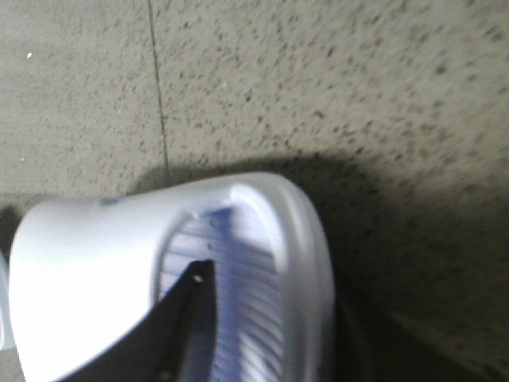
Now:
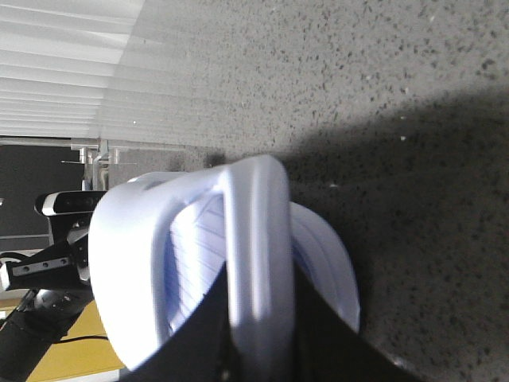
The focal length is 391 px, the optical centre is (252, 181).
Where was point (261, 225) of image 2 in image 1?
moved
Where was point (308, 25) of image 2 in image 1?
[59, 101]
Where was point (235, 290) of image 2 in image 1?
moved
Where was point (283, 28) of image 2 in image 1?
[44, 100]
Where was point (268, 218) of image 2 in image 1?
moved
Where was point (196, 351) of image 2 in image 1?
on the gripper
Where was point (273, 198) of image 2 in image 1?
moved
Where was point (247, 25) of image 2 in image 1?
[20, 93]
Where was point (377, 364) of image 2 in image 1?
on the gripper
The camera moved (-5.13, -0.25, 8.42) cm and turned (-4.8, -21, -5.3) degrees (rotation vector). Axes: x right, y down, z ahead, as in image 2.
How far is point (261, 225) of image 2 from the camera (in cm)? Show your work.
Match in image 1: it moved, so can't triangulate
Depth: about 8.7 cm
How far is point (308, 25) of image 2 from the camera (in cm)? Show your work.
Match in image 1: (59, 101)
Lens distortion: small
Without the rotation = (59, 101) rotated by (4.8, 21, 5.3) degrees = (222, 66)
Disparity in x = 222 - 308 = -86 px
Pixels from centre = 222 - 252 = -30 px
Depth = (focal length * move right - pixels from centre * move ahead) / disparity = (391 * (-5.13) - (-30) * 8.42) / (-86) = (-2005.83 - (-252.6)) / (-86) = -1753.23 / (-86) = 20.4 cm
